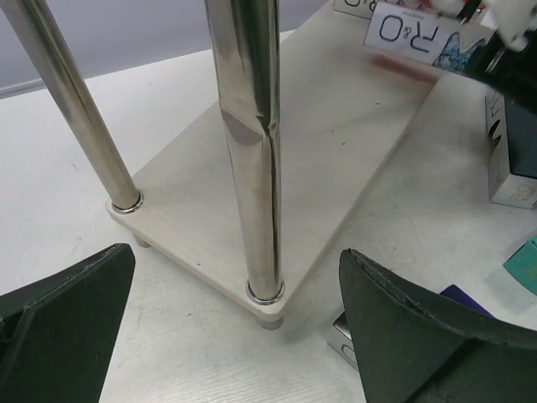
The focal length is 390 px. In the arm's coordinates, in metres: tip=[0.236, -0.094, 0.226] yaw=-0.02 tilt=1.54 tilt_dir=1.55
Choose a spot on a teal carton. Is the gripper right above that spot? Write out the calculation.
Teal carton: pixel (536, 266)
Going straight down, the gripper lands at: (261, 388)
Offset right in the image ~ 0.242 m
Offset up in the image ~ 0.091 m
Image right, in the arm's axes = (cos(yaw), sin(yaw)) = (cos(-0.02), sin(-0.02)) = (1.000, -0.020)
Image up, in the arm's axes = (-sin(yaw), cos(yaw)) = (0.020, 1.000)
Move = offset right * image right + offset up * image up = 0.242 * (1.000, -0.020) + 0.091 * (0.020, 1.000) = (0.244, 0.086) m
New position = tip + move = (0.236, -0.094) + (0.244, 0.086) = (0.480, -0.008) m
Length of the move = sqrt(0.244**2 + 0.086**2) = 0.259 m
Lined up (within 0.02 m)? 0.259 >= 0.02, so no
